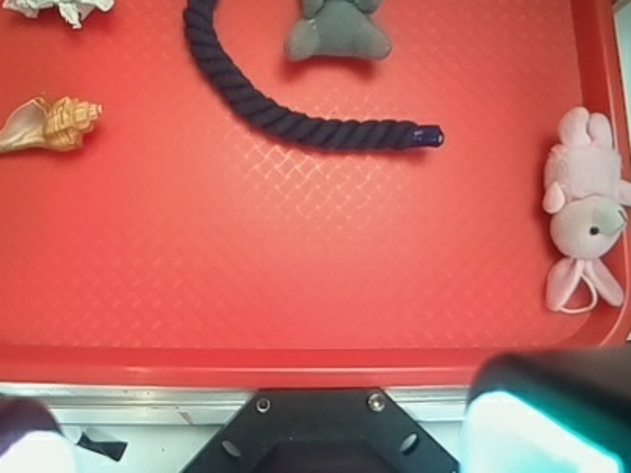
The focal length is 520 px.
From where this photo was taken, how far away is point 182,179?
Approx. 0.290m.
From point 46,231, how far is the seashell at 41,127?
Approx. 0.058m.
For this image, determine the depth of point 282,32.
Approx. 0.305m.
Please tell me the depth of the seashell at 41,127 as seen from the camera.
Approx. 0.262m.
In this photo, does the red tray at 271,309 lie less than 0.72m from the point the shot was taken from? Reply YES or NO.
YES.
